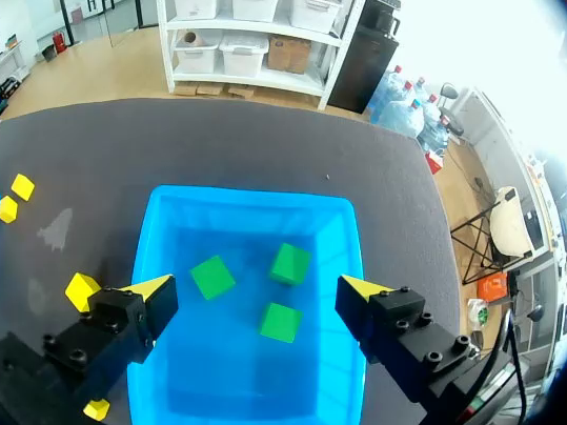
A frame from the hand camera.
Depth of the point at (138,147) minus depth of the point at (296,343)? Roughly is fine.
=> 6 cm.
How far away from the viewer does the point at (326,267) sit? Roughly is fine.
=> 20 cm.
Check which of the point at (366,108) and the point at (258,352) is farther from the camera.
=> The point at (366,108).
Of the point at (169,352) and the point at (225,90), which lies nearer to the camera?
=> The point at (169,352).
